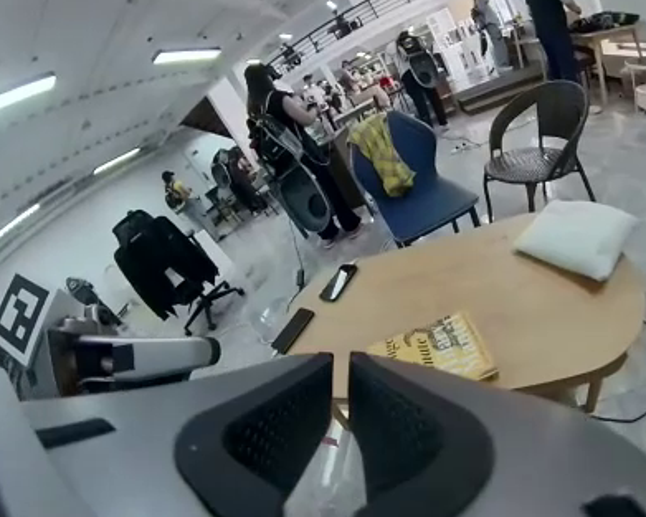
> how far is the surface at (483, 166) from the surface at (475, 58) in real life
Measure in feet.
The vector from the surface at (475, 58) to the surface at (483, 166) has a length of 11.5 feet.
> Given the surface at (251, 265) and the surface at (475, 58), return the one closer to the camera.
Comparing the surface at (251, 265) and the surface at (475, 58), the smaller distance from the camera belongs to the surface at (251, 265).
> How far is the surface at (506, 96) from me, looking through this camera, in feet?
The distance from the camera to the surface at (506, 96) comes out to 8.6 feet.
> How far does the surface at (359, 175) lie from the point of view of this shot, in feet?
The range from the camera to the surface at (359, 175) is 3.7 feet.
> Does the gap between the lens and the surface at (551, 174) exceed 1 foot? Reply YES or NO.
YES.
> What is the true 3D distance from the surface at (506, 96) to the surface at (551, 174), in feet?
Measured point to point, the surface at (506, 96) and the surface at (551, 174) are 10.7 feet apart.
